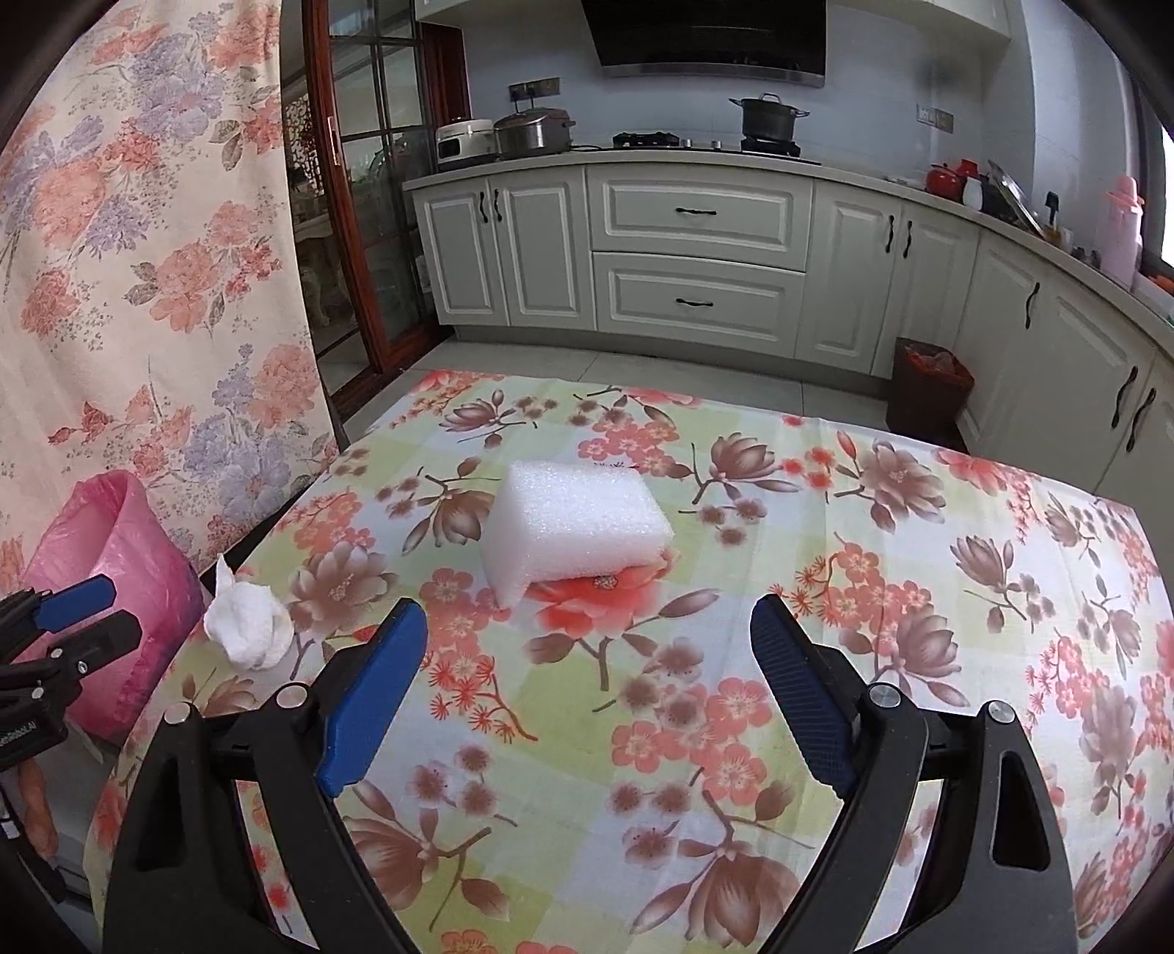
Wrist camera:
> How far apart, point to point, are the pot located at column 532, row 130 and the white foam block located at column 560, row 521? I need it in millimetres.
About 1719mm
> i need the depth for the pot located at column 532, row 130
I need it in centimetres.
About 129cm
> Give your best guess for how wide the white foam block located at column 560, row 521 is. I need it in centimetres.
About 6cm
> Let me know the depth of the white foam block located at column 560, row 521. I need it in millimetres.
About 207mm
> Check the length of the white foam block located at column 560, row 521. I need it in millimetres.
About 97mm
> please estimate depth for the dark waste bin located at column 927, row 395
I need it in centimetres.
About 107cm
